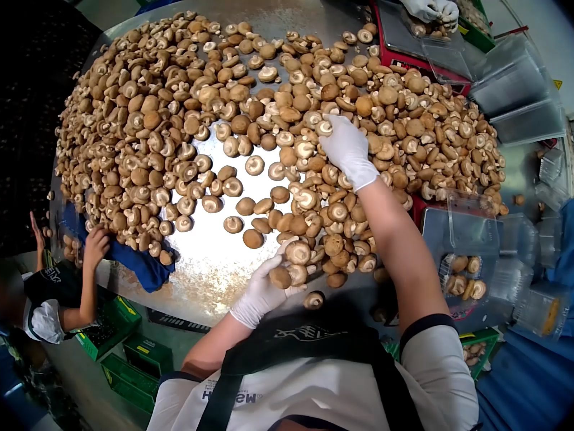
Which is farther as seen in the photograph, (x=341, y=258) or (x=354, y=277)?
(x=354, y=277)

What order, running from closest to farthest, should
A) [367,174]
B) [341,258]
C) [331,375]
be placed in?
[331,375] < [367,174] < [341,258]

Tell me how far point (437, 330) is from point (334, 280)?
28.4 centimetres

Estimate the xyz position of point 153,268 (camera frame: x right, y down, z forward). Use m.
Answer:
(-0.345, 0.137, 0.483)

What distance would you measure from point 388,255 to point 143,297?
64.5 centimetres

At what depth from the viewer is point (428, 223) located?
38.1 centimetres

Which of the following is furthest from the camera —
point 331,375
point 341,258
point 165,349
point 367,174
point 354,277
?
point 165,349

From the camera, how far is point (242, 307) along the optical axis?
1.238 ft

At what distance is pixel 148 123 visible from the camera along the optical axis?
38.7 cm

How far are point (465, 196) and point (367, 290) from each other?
1.191 feet

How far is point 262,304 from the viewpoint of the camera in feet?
1.250

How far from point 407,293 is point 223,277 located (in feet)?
1.337

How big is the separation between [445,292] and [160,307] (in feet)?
2.328

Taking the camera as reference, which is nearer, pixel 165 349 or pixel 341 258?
pixel 341 258

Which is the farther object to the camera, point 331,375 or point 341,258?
point 341,258

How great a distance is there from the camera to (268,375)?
226mm

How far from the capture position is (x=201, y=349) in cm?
34.3

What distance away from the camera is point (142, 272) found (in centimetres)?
45.9

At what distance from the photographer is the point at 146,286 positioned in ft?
1.507

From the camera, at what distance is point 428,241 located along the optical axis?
0.382 m

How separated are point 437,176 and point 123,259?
0.798 metres

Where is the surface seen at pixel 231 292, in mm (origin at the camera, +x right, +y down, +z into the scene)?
(-136, 190, 509)

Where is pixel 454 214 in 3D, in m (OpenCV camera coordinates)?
(0.352, -0.001, 0.366)
